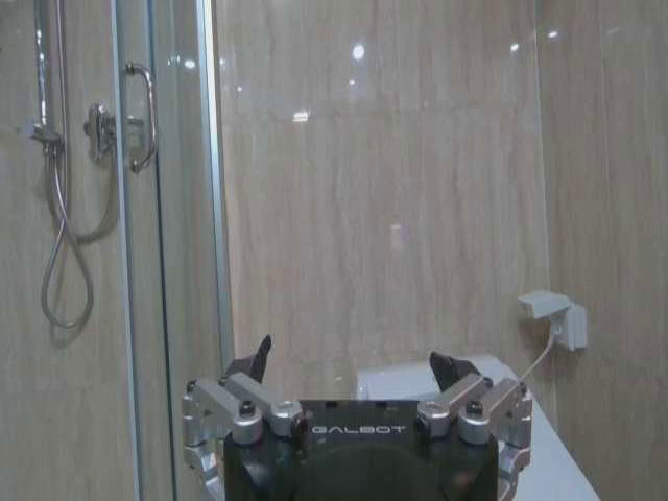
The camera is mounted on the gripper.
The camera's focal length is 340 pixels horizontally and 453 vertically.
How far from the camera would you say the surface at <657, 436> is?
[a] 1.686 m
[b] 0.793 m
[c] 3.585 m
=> b
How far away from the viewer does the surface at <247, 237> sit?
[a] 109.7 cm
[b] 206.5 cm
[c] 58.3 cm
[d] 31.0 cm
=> a
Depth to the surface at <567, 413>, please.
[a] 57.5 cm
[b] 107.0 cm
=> b
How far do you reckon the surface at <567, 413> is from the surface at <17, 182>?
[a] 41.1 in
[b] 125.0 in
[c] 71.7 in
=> c
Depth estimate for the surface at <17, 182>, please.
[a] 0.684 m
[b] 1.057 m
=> b
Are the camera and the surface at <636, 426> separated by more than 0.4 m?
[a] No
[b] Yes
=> b
